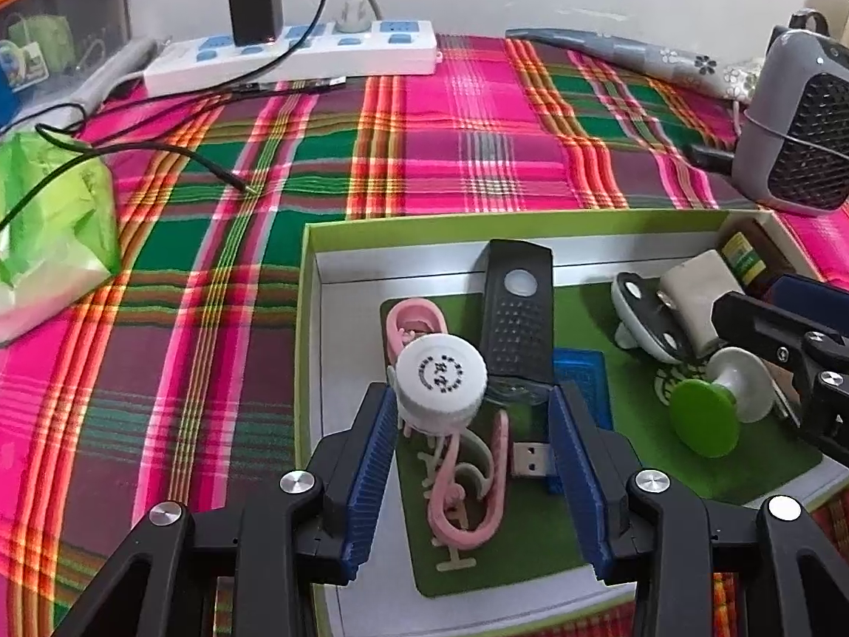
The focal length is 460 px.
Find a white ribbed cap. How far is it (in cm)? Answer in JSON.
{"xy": [440, 377], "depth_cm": 12.8}
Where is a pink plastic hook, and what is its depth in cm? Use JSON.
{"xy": [438, 506], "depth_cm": 11.9}
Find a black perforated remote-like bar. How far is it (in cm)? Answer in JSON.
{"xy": [516, 307], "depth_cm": 16.5}
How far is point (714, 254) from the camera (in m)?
0.189
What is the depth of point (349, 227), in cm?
16.9
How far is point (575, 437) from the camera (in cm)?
9.4
